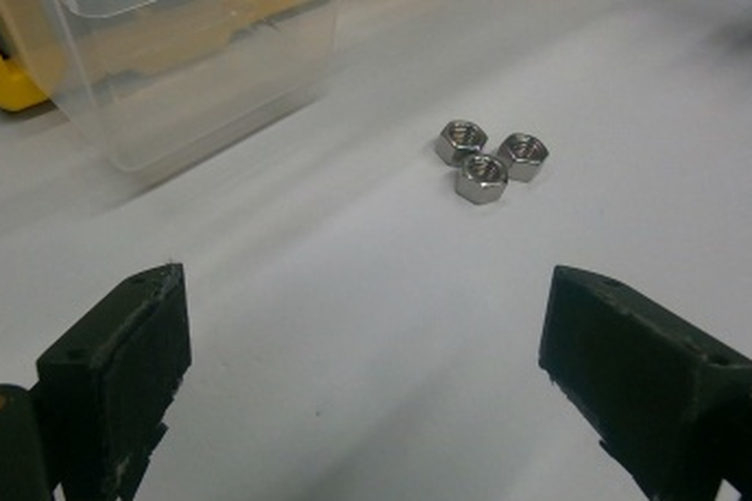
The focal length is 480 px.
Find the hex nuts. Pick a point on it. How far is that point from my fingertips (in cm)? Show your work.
Where the fingertips would meet: at (365, 293), depth ≈ 11.4 cm
Hex nuts: at (489, 162), depth ≈ 22.5 cm
Forward = object depth − fingertip depth = 22.5 − 11.4 = 11.1 cm
Right of the fingertips ≈ 6.9 cm
Down from the fingertips ≈ -5.5 cm
Distance = √(forward² + right² + down²) = √(11.1² + 6.9² + (-5.5)²) = 14.2 cm
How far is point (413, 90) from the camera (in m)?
0.276
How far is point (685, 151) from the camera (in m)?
0.261
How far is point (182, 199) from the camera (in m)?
0.215
